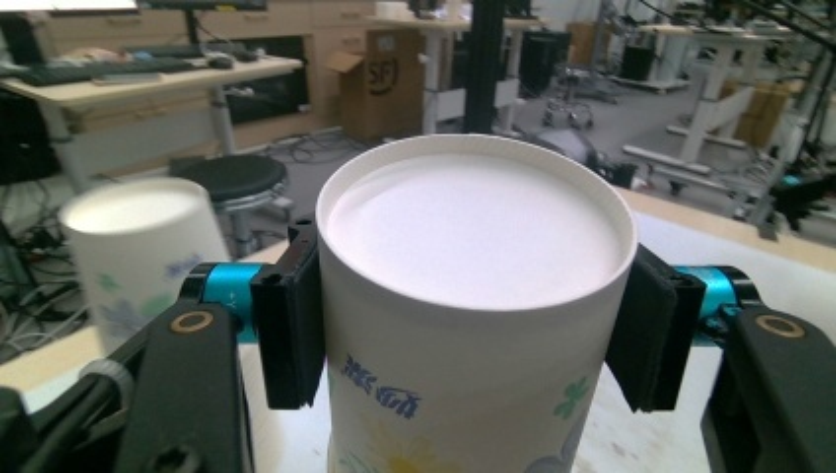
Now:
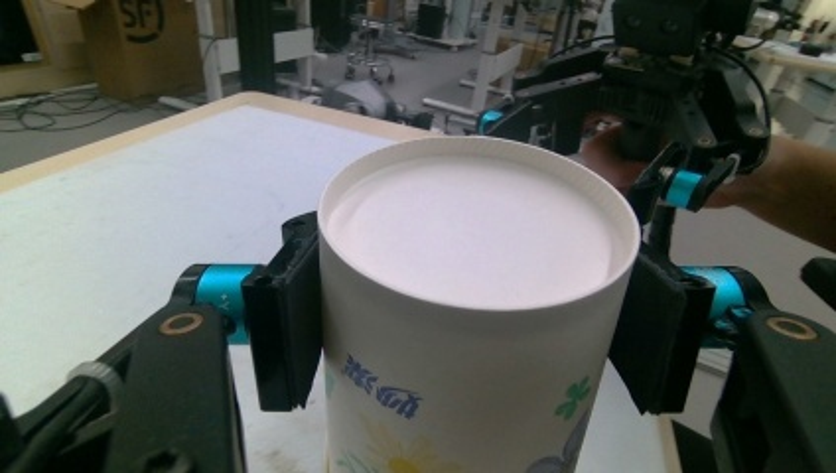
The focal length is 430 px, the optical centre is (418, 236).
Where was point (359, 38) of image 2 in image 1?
[559, 83]
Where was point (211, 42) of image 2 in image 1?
[433, 94]
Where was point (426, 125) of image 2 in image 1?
[629, 176]
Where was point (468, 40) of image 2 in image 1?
[679, 81]
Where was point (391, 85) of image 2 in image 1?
[590, 131]
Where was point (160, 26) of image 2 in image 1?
[394, 82]
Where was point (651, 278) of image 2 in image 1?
on the gripper
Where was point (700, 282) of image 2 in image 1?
on the gripper
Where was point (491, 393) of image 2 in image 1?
moved
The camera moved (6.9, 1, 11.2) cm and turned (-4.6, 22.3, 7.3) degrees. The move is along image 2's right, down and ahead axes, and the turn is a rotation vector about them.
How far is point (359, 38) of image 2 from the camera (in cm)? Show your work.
In image 1: (559, 83)
Lens distortion: small
Corrected for the turn = (559, 83) rotated by (4.6, -22.3, -7.3) degrees = (366, 44)
Shift in x = 366 - 359 = 7 px, too small to triangulate
Estimated depth ≈ 422.9 cm
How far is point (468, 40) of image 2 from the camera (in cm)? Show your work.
In image 1: (679, 81)
Lens distortion: small
Corrected for the turn = (679, 81) rotated by (4.6, -22.3, -7.3) degrees = (470, 45)
Shift in y = 45 - 40 = 5 px, too small to triangulate
Estimated depth ≈ 499.7 cm
